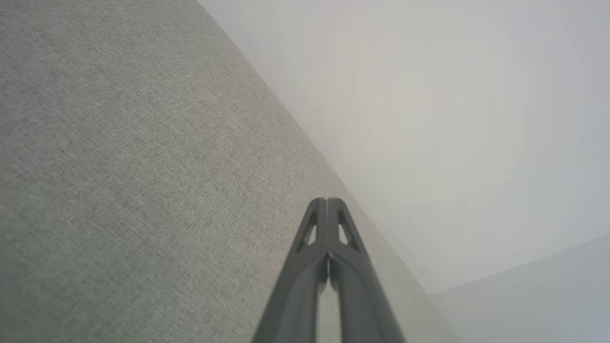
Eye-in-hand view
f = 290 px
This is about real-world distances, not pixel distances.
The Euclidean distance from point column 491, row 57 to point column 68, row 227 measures 61.6 cm.
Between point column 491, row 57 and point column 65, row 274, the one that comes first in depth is point column 65, row 274.
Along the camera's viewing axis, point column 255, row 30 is 56.9 cm out.
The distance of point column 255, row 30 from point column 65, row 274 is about 53.5 cm.
